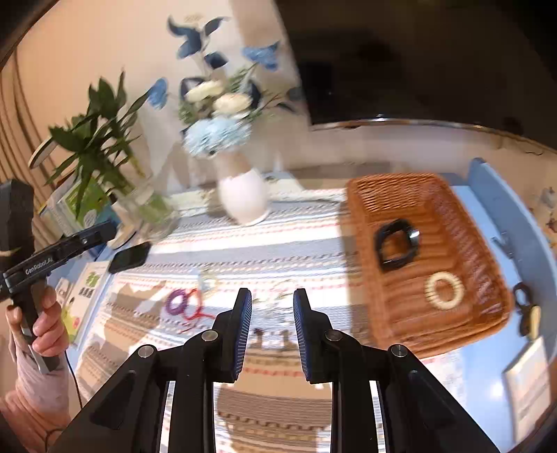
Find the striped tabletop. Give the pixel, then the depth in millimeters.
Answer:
[279, 240], 385 millimeters

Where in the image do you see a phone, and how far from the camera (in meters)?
[130, 257], 0.484 meters

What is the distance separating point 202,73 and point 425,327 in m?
0.55

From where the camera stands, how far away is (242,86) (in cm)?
29.1

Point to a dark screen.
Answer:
(418, 59)

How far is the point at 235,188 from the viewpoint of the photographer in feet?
1.21

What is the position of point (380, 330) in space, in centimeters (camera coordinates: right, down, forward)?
(9.9, 8.6, 16.9)

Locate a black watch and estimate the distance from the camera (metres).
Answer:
(397, 244), 0.287 metres

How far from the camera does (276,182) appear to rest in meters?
0.47

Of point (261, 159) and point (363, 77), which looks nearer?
point (363, 77)

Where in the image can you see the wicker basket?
(400, 195)

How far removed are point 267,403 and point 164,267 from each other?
351mm

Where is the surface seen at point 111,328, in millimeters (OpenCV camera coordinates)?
(-359, 198, 342)

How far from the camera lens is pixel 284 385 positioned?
21.4 centimetres

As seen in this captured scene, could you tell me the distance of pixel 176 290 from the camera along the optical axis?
0.37m

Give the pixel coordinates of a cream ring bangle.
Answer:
(445, 291)

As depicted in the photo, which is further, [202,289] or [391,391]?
[202,289]

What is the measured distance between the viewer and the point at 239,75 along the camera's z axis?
0.29 meters

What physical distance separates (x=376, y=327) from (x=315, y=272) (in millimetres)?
152

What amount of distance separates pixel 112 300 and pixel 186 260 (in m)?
0.23

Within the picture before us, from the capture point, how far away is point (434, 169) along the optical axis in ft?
1.27

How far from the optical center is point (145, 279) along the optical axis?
41.8 cm

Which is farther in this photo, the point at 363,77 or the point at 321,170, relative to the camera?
the point at 321,170
